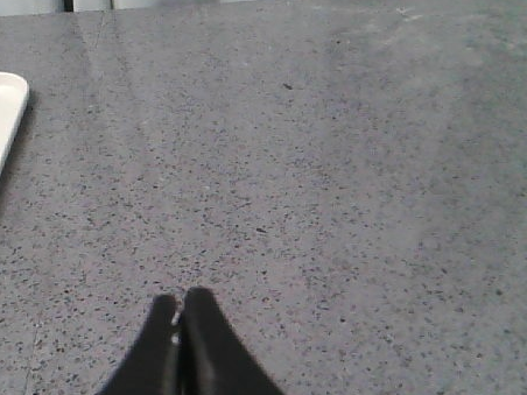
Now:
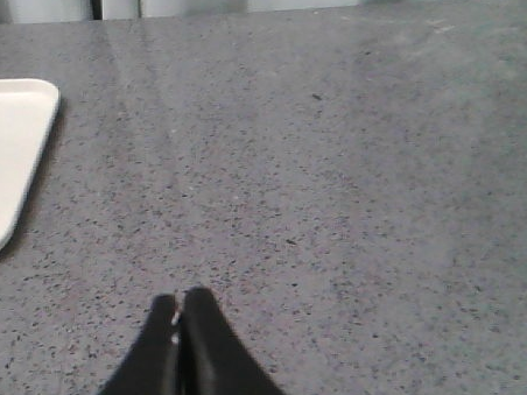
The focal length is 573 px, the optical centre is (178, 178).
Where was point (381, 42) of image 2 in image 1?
[352, 31]
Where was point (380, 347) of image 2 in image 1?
[347, 331]
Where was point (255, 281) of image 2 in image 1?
[225, 270]
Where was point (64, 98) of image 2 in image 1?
[34, 91]
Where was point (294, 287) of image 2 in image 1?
[263, 274]
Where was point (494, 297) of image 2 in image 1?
[460, 280]
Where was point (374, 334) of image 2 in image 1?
[342, 319]
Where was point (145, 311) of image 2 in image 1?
[114, 303]
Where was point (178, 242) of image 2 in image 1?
[149, 234]
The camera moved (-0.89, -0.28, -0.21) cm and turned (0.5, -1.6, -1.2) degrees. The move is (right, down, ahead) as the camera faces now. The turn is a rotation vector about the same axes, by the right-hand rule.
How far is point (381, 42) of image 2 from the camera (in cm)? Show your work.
Same point in image 1: (352, 31)
Lens distortion: small
Without the rotation = (352, 31) rotated by (-0.5, 1.6, 1.2) degrees = (372, 39)
Shift in x = 372 - 381 = -9 px, too small to triangulate
Depth by eye ≈ 54.0 cm
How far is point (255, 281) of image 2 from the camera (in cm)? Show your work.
Same point in image 1: (225, 270)
Lens distortion: small
Without the rotation = (225, 270) rotated by (-0.5, 1.6, 1.2) degrees = (239, 277)
Shift in x = 239 - 255 = -16 px
Pixels from centre = 239 - 178 = 61 px
Depth = (focal length · move right - pixels from centre · move ahead) / shift = (573 · (-0.89) - 61 · (-0.21)) / (-16) = (-509.97 - (-12.81)) / (-16) = -497.16 / (-16) = 31.1 cm
